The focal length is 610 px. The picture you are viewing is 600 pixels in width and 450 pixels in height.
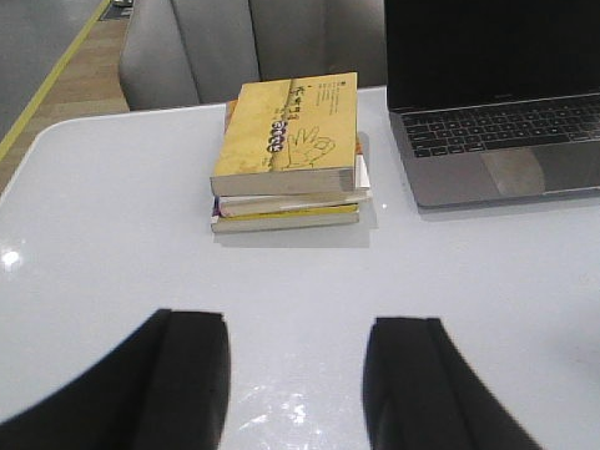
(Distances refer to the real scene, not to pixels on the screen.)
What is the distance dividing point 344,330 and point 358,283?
2.29 inches

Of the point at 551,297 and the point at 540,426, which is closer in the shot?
the point at 540,426

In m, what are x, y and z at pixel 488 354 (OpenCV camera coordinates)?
(0.148, 0.102, 0.485)

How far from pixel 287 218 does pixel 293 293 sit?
0.317 ft

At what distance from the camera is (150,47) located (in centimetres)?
101.3

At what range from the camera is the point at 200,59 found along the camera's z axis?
108.9 cm

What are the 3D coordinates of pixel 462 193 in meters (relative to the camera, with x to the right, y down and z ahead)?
(0.169, -0.033, 0.638)

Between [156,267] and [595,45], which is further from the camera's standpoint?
[595,45]

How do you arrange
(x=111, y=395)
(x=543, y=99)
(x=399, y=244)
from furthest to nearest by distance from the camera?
(x=543, y=99) → (x=399, y=244) → (x=111, y=395)

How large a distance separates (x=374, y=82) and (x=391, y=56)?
0.301 m

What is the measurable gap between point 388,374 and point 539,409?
0.396 m

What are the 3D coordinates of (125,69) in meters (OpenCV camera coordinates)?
(-0.285, -0.254, 0.997)

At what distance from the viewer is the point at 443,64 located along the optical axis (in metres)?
0.764

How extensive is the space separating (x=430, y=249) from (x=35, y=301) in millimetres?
379

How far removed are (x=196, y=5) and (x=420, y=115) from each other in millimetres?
497

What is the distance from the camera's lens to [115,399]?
8.4cm

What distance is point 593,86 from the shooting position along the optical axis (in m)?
0.782

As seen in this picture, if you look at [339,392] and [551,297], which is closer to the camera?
[339,392]

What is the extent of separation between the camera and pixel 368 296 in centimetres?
54.6

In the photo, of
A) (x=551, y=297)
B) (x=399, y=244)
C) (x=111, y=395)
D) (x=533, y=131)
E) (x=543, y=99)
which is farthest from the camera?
(x=543, y=99)

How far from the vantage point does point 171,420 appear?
0.277 ft

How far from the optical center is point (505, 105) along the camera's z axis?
2.540 ft

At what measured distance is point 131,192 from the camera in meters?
0.718
